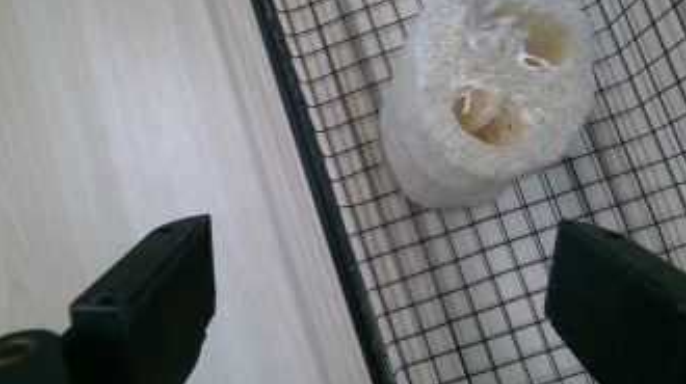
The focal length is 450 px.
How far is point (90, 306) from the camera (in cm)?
6.2
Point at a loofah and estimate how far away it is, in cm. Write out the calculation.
Pixel: (491, 88)
Edges: (402, 54), (572, 138)
Size in the image = √((572 - 402)² + (138 - 54)²) = 190 px
Physical size ≈ 5.8 cm
Depth = focal length × physical size / size in the image = 450 × 5.8 / 190 = 13.7 cm
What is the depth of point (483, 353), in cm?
20.7
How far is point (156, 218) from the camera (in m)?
0.227
